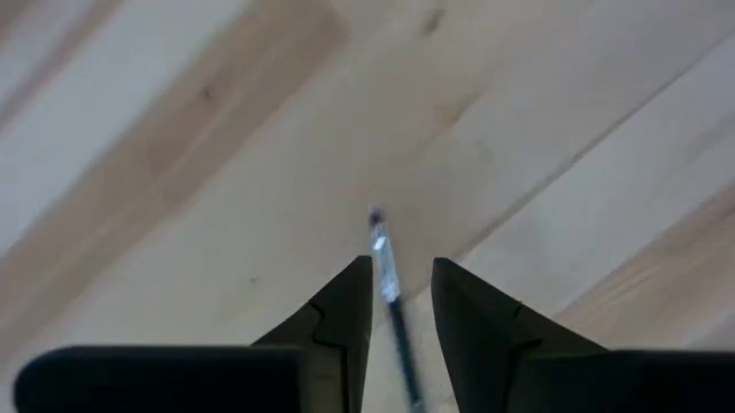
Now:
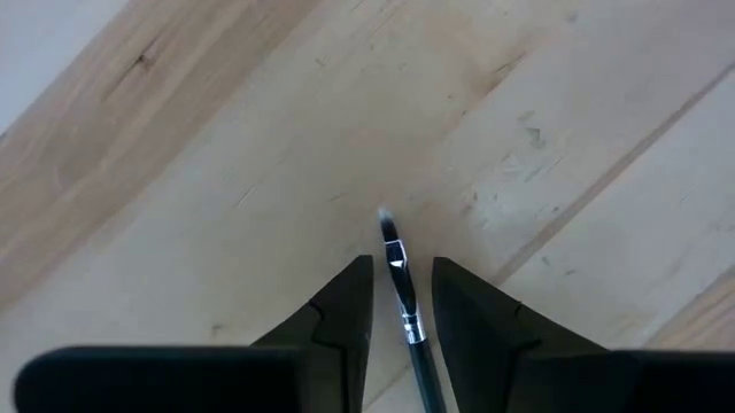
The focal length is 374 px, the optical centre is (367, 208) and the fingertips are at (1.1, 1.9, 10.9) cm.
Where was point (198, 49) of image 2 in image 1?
[243, 88]
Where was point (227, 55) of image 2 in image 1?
[263, 93]
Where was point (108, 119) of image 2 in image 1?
[180, 135]
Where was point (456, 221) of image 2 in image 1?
[428, 213]
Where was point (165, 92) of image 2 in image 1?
[220, 116]
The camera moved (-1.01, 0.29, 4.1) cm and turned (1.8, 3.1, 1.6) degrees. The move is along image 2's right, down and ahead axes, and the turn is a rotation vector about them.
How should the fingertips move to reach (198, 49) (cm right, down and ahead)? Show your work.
Same point in image 1: (243, 88)
Lens distortion: small
Without the rotation = (243, 88) rotated by (-1.8, -3.1, -1.6) degrees = (218, 102)
Shift in y = 102 - 49 = 53 px
Pixels from centre = 102 - 208 = -106 px
Depth = (focal length * move down - pixels from centre * move ahead) / shift = (374 * 0.29 - (-106) * 4.1) / 53 = (108.46 - (-434.6)) / 53 = 543.06 / 53 = 10.2 cm
Right of the camera = (x - centre x) * depth / focal length = (198 - 367) * 10.2 / 374 = -4.6 cm
Down from the camera = (y - centre y) * depth / focal length = (49 - 208) * 10.2 / 374 = -4.3 cm
From the fingertips = (right, down, depth) - fingertips = (-4.6, -4.3, 10.2) - (1.1, 1.9, 10.9) = (-5.7, -6.2, -0.7) cm
Would closing now pinch that exact spot? no
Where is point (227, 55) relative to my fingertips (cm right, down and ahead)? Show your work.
Same point in image 1: (263, 93)
Lens distortion: small
Without the rotation = (263, 93) rotated by (-1.8, -3.1, -1.6) degrees = (239, 107)
Shift in y = 107 - 55 = 52 px
Pixels from centre = 107 - 208 = -101 px
Depth = (focal length * move down - pixels from centre * move ahead) / shift = (374 * 0.29 - (-101) * 4.1) / 52 = (108.46 - (-414.1)) / 52 = 522.56 / 52 = 10.0 cm
Right of the camera = (x - centre x) * depth / focal length = (227 - 367) * 10.0 / 374 = -3.7 cm
Down from the camera = (y - centre y) * depth / focal length = (55 - 208) * 10.0 / 374 = -4.1 cm
From the fingertips = (right, down, depth) - fingertips = (-3.7, -4.1, 10.0) - (1.1, 1.9, 10.9) = (-4.8, -6.0, -0.9) cm
Would closing now pinch that exact spot? no
